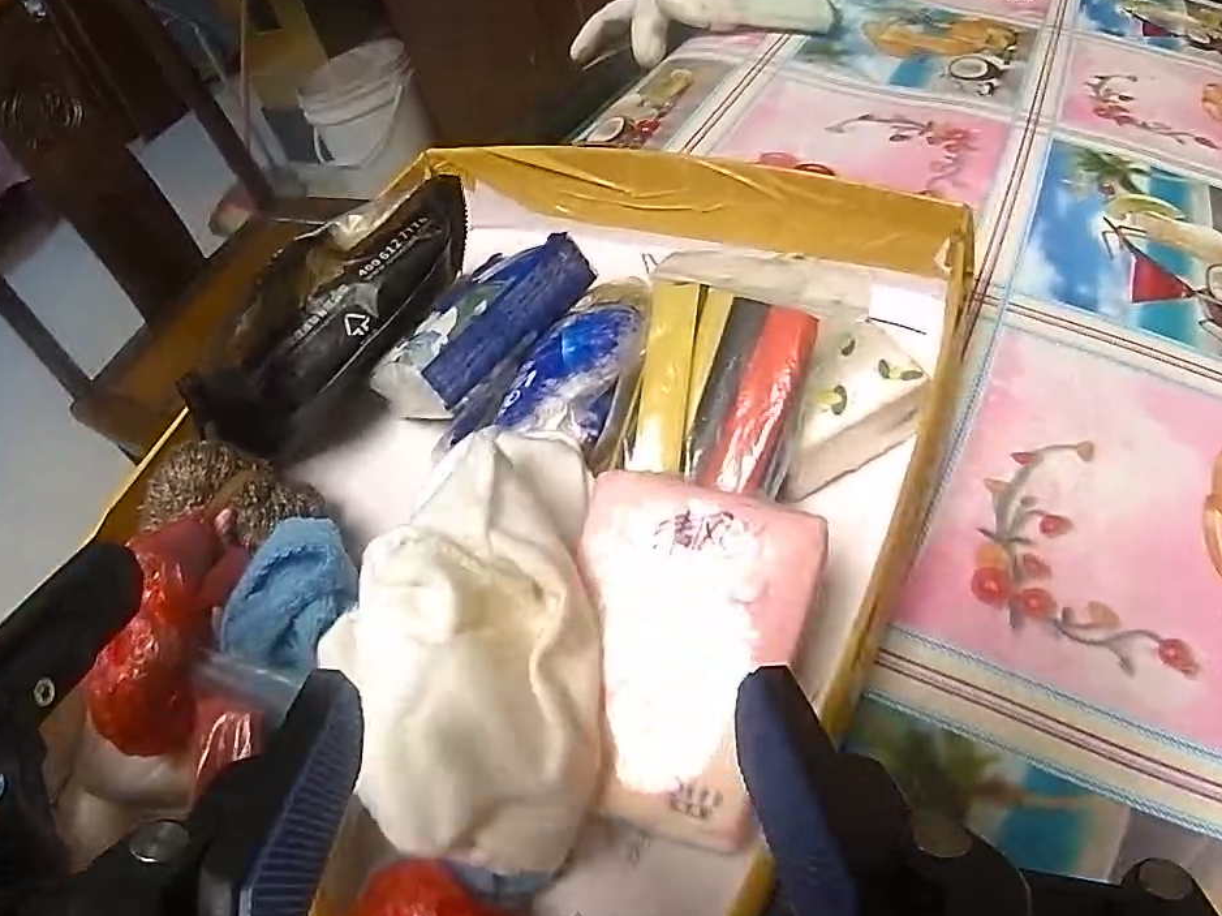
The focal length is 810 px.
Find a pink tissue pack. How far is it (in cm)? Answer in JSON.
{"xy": [692, 641], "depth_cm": 15.8}
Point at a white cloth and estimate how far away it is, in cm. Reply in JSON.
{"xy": [483, 667], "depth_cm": 14.3}
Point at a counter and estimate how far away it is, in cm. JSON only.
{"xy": [1187, 368], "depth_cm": 20.4}
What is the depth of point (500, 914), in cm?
15.7
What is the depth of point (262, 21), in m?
1.79
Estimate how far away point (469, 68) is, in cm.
151.4
